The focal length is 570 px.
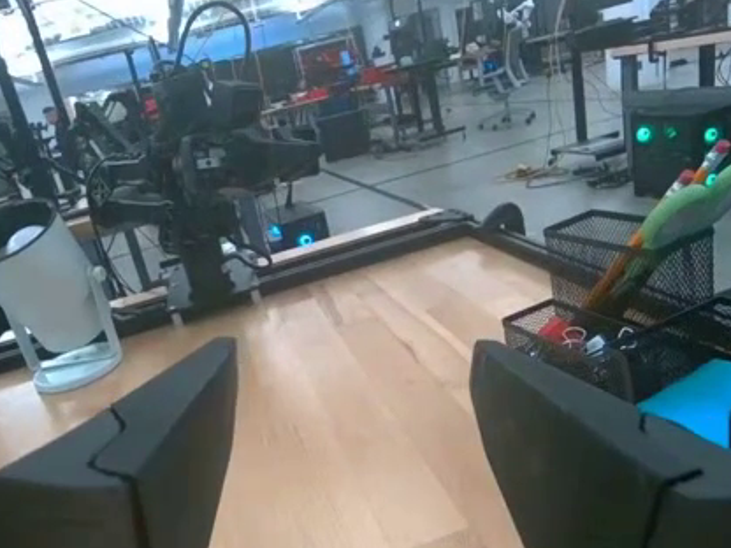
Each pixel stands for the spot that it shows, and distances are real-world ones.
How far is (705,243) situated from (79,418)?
0.541m

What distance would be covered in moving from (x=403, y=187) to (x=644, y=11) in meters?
1.999

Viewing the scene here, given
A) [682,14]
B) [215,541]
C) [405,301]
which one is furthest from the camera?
[682,14]

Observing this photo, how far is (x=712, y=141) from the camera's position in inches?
135.53

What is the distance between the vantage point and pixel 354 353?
1.790 feet

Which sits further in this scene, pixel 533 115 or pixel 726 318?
pixel 533 115

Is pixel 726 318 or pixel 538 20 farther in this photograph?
pixel 538 20

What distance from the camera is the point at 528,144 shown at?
481.4cm

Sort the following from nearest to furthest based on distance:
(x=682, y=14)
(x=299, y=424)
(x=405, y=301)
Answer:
(x=299, y=424) → (x=405, y=301) → (x=682, y=14)

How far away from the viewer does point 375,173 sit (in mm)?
4793

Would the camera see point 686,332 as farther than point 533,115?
No

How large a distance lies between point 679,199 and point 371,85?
4570 millimetres

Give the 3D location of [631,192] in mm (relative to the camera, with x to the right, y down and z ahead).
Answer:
(1664, -514, 3834)

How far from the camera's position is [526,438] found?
89 mm

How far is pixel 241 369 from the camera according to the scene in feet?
1.829

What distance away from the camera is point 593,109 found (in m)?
4.598

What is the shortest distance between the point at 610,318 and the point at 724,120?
11.664 ft

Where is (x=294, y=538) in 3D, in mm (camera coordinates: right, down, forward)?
(-42, 156, 331)

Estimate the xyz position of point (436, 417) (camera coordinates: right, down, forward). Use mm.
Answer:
(51, 105, 424)

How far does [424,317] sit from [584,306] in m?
0.167

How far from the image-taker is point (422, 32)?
4.650 meters

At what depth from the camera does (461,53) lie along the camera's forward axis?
4.746 m

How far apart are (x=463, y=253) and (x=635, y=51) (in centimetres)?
387.4
